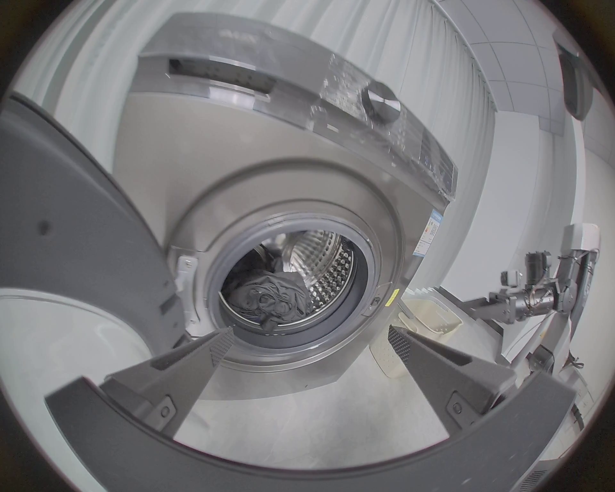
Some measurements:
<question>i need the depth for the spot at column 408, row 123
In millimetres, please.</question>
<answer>198 millimetres</answer>
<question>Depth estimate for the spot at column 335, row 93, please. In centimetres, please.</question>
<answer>14.7 centimetres</answer>
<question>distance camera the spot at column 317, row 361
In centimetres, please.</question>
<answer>40.7 centimetres</answer>
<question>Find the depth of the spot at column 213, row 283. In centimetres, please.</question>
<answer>21.5 centimetres</answer>
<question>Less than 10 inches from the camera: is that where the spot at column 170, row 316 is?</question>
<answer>yes</answer>
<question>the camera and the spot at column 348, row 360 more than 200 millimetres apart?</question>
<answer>yes</answer>
